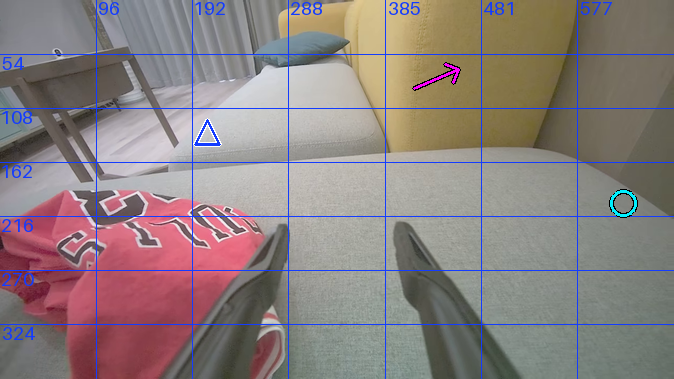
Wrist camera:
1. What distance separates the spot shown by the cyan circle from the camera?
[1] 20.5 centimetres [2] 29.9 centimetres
[2] 29.9 centimetres
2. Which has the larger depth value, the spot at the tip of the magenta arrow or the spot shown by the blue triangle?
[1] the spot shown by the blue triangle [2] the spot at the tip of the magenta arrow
[1] the spot shown by the blue triangle
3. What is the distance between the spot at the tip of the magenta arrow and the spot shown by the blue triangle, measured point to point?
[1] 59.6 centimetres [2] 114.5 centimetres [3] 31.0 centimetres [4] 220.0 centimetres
[1] 59.6 centimetres
